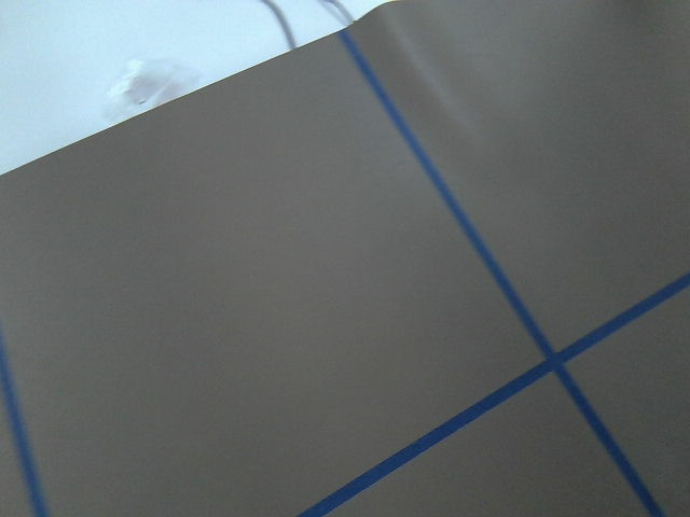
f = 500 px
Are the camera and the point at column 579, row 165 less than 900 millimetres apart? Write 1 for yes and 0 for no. 1
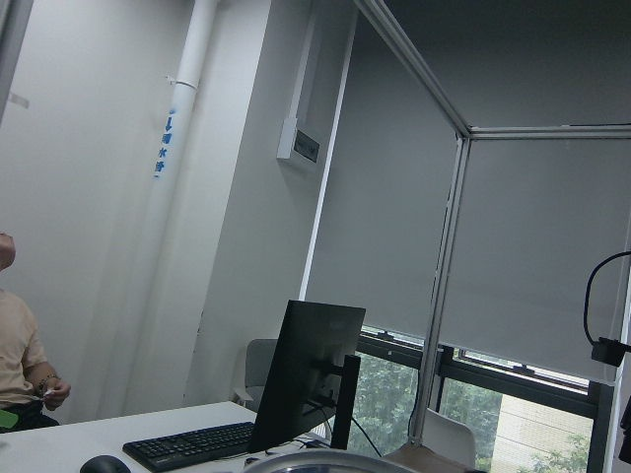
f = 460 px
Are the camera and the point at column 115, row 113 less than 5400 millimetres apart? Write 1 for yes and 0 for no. 1
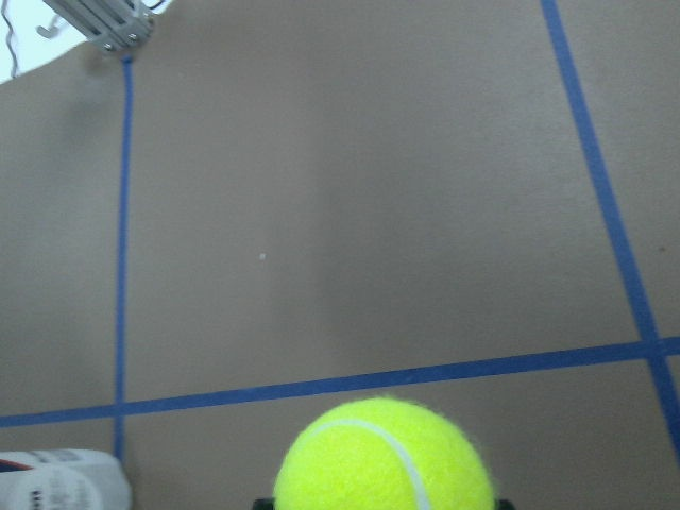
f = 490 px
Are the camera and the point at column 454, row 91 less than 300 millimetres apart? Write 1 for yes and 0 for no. 0
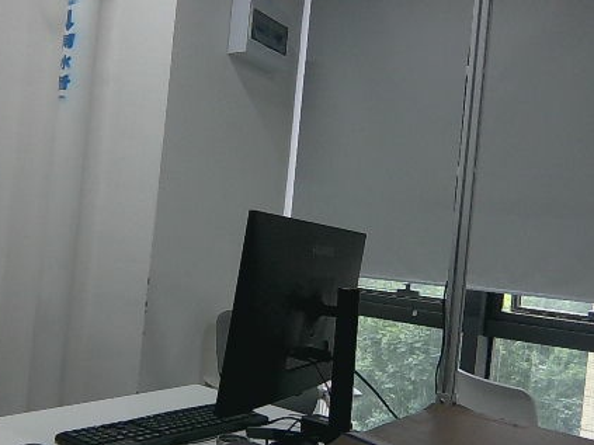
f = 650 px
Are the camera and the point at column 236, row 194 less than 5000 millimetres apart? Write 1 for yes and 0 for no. 1
